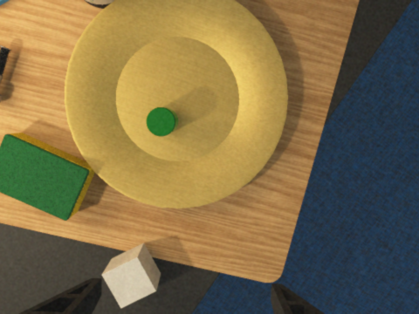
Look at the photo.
> Please tell me the depth of the block seen at (132, 275) as seen from the camera. No need to be exact. Tell me briefly.
The depth is 15 in.
> What depth does the camera see the plate seen at (184, 76) at? No need to be exact. Tell me briefly.
Looks like 15 in.
> If you measured straight from the block seen at (132, 275) to the sponge seen at (40, 175) with a ruler, what would you get? No need to be exact. Tell me briefly.
Looks like 5 in.
> Measure how far the cylinder seen at (162, 121) and point (26, 16) are from each other. No need to be exact. Tell me briefly.
I'd say 7 in.
> I need the actual distance from point (71, 0) to the plate seen at (184, 76), not the on-screen one. No need to be exact. Tell me briefly.
About 6 in, straight-line.
> Could you estimate how much farther point (230, 298) is from the camera than point (256, 187)? No need to be exact. Tell me briefly.
Just about 34 in.
> point (244, 261) further from lens than the cylinder seen at (162, 121)
Write 1 for yes and 0 for no.
1
> How far away from the viewer does the sponge seen at (40, 175) sit? No need to be exact. Tell me briefly.
14 in from the camera.
